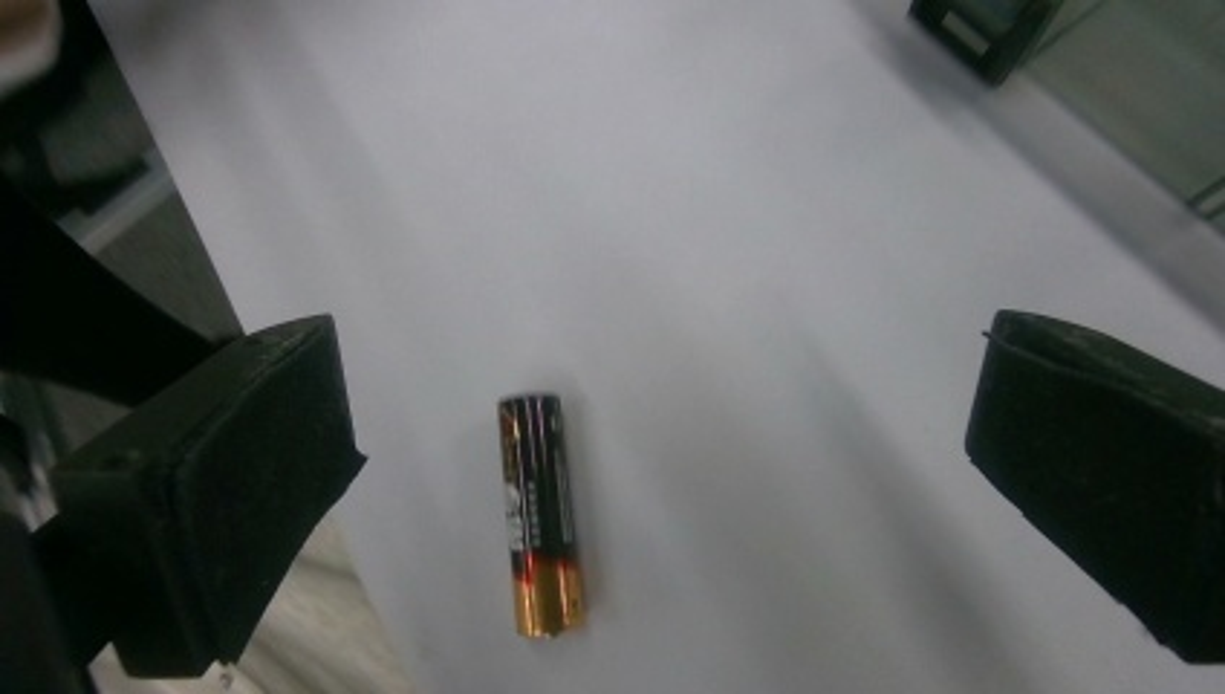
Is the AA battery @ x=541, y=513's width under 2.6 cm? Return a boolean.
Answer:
True
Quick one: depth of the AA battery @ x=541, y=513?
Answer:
13.1 cm.
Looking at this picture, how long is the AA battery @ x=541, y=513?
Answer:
5.0 cm.
